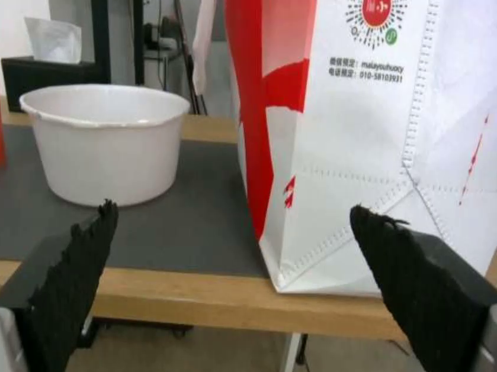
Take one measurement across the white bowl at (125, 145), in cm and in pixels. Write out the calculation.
True size ≈ 18.3 cm
Edges: (37, 145), (179, 145)
Apparent size = 179 - 37 = 142 px
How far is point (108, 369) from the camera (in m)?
1.156
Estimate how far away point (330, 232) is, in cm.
26.4
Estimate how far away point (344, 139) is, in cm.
24.1
